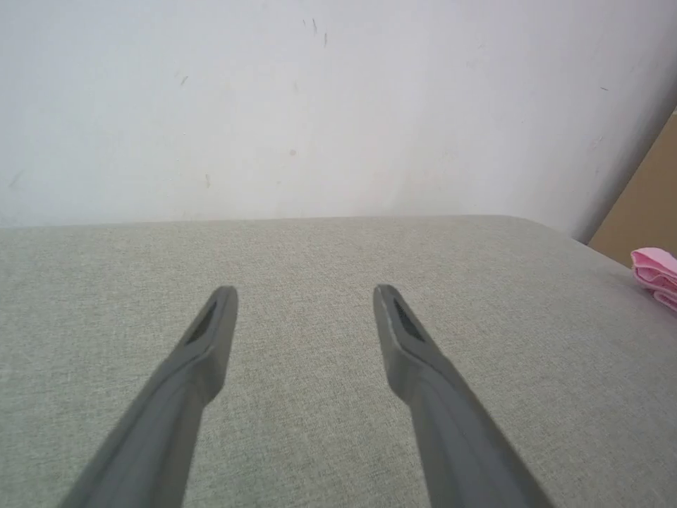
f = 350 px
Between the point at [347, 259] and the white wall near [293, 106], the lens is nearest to the point at [347, 259].
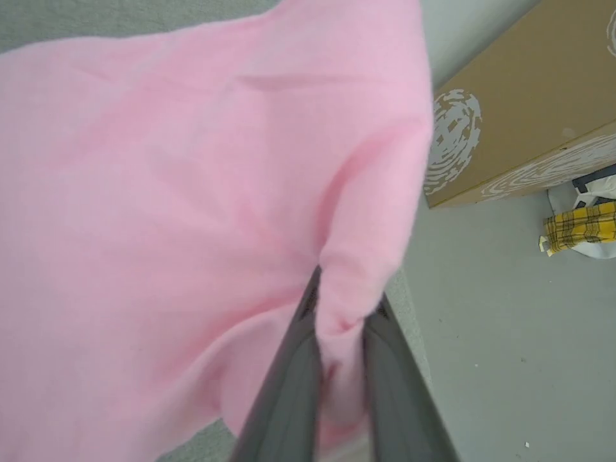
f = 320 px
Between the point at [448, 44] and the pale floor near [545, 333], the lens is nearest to the point at [448, 44].
